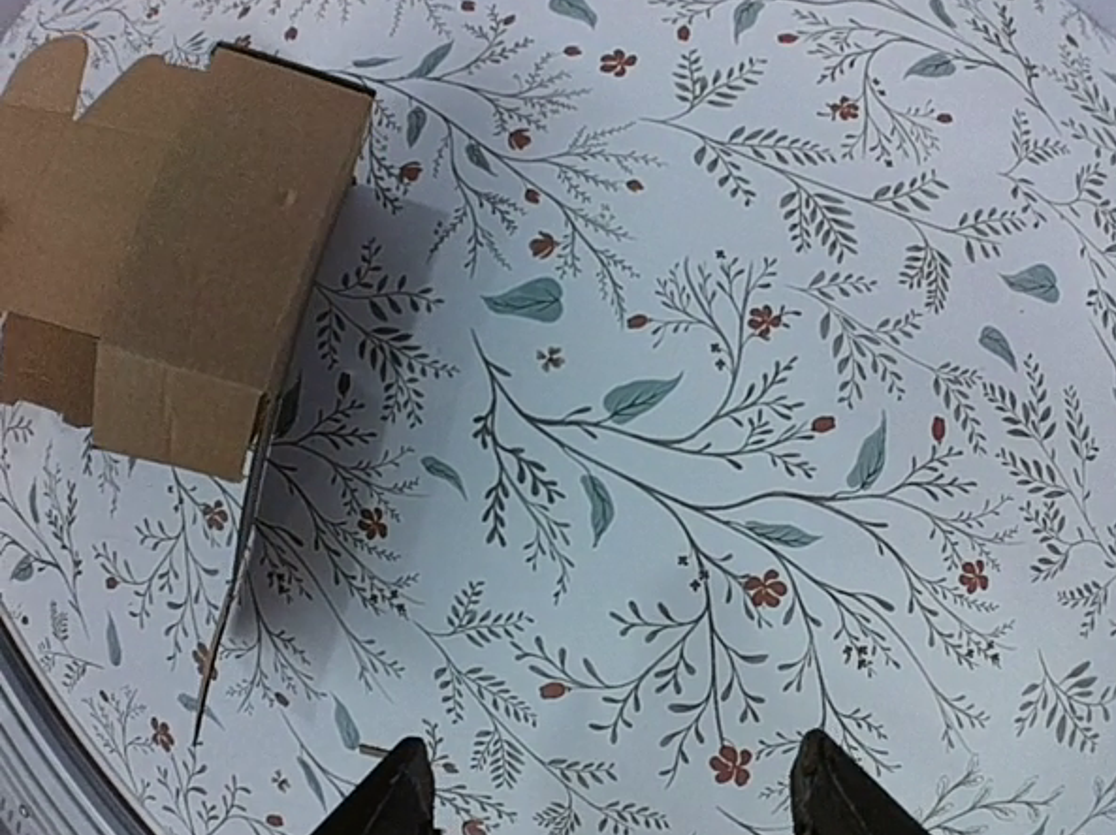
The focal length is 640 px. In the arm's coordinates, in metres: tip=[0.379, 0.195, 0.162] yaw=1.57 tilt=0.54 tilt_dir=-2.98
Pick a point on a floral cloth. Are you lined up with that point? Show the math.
Floral cloth: pixel (742, 403)
Going straight down, the gripper lands at: (649, 612)
Gap right in the picture ≈ 0.039 m
Gap up in the picture ≈ 0.081 m
Picture right, in the arm's axes = (cos(yaw), sin(yaw)) = (cos(1.57), sin(1.57)) = (0.001, 1.000)
Picture up, in the arm's axes = (-sin(yaw), cos(yaw)) = (-1.000, 0.001)
Move = gap right × picture right + gap up × picture up = 0.039 × (0.001, 1.000) + 0.081 × (-1.000, 0.001) = (-0.081, 0.039) m
Target = tip + move = (0.379, 0.195) + (-0.081, 0.039) = (0.298, 0.234) m
Distance to move = √((-0.081)² + 0.039²) = 0.090 m
Lined up (within 0.02 m)? 0.090 ≥ 0.02, so no
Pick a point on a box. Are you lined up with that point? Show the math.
Box: pixel (170, 215)
Going straight down, the gripper lands at: (649, 612)
Gap right in the picture ≈ -0.135 m
Gap up in the picture ≈ 0.131 m
Picture right, in the arm's axes = (cos(yaw), sin(yaw)) = (cos(1.57), sin(1.57)) = (0.001, 1.000)
Picture up, in the arm's axes = (-sin(yaw), cos(yaw)) = (-1.000, 0.001)
Move = gap right × picture right + gap up × picture up = -0.135 × (0.001, 1.000) + 0.131 × (-1.000, 0.001) = (-0.131, -0.135) m
Target = tip + move = (0.379, 0.195) + (-0.131, -0.135) = (0.248, 0.060) m
Distance to move = √((-0.131)² + (-0.135)²) = 0.188 m
Lined up (within 0.02 m)? 0.188 ≥ 0.02, so no
